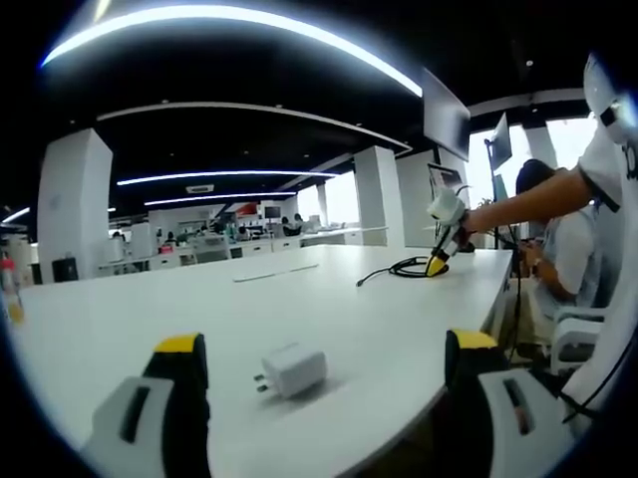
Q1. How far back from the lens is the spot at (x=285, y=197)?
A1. Approximately 652 cm.

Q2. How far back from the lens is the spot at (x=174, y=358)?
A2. Approximately 6 cm.

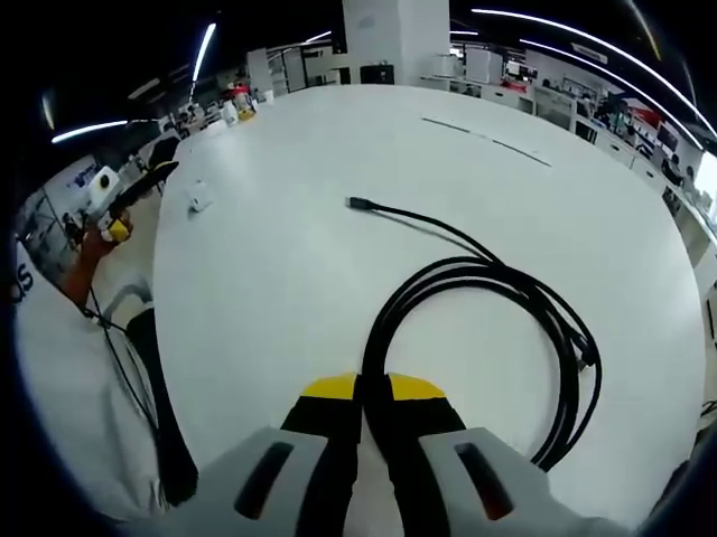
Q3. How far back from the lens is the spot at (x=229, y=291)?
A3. Approximately 17 cm.

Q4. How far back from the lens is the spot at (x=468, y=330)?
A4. Approximately 14 cm.

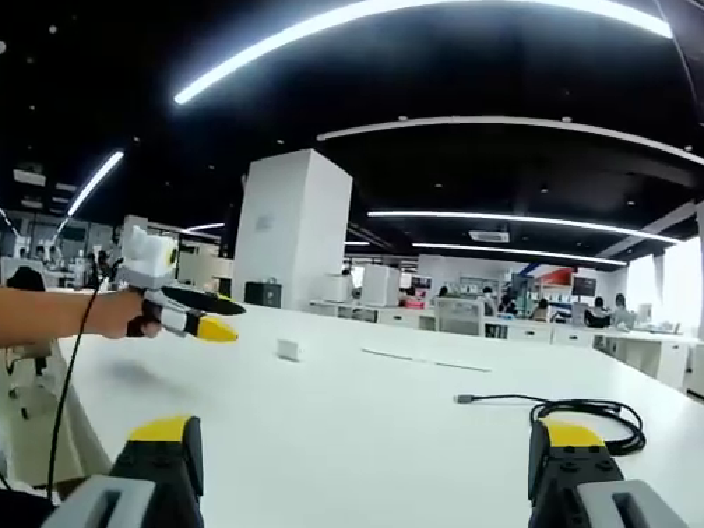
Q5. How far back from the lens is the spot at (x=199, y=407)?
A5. Approximately 25 cm.

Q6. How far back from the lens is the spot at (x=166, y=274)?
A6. Approximately 34 cm.

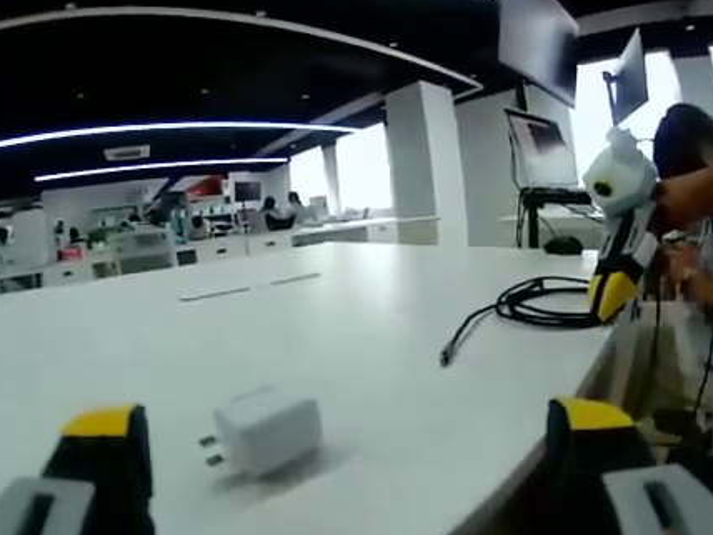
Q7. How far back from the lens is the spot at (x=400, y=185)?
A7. Approximately 483 cm.

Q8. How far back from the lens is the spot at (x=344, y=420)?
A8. Approximately 21 cm.

